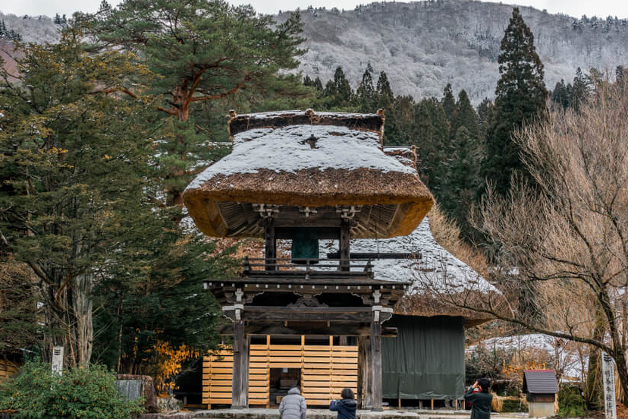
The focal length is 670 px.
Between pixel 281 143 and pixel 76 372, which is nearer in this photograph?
pixel 76 372

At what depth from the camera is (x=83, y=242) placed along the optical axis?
12741 mm

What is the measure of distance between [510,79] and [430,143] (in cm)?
790

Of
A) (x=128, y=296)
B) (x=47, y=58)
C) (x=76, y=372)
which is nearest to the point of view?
(x=76, y=372)

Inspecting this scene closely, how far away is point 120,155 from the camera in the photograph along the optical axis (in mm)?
13965

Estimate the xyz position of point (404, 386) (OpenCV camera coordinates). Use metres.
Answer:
(2.69, 5.25, 19.70)

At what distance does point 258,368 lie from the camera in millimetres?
14862

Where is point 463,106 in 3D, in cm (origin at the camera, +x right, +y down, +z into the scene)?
(1070, -734, 4783)

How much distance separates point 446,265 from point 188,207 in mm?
8898

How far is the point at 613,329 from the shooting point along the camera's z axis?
11739 mm

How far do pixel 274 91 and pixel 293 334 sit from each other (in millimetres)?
11269

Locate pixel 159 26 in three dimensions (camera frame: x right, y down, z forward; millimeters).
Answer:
(-5256, -6235, 22732)

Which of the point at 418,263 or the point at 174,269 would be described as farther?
the point at 418,263

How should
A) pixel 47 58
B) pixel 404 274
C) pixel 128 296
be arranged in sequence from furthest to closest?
pixel 404 274 > pixel 128 296 > pixel 47 58

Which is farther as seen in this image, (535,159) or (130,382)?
(535,159)

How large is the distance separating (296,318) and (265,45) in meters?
13.3

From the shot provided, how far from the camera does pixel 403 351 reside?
19.8 meters

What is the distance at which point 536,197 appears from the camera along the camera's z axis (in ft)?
85.1

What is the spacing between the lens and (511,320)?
39.0 feet

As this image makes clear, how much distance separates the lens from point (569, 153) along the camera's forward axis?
13.2 m

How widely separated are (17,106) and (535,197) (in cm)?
1849

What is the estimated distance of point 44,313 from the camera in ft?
43.2

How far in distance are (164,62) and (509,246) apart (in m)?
13.0
